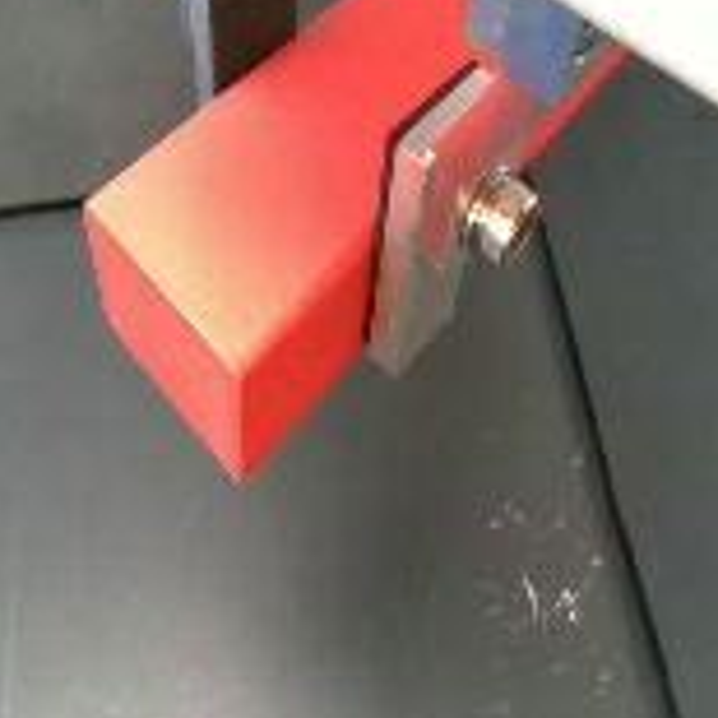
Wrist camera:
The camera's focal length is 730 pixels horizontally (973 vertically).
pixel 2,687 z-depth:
26.6 cm
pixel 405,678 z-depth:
28.0 cm
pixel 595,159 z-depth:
35.2 cm
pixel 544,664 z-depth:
28.6 cm
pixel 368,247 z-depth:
12.8 cm
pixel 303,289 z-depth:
12.0 cm
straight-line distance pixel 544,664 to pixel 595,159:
17.5 cm
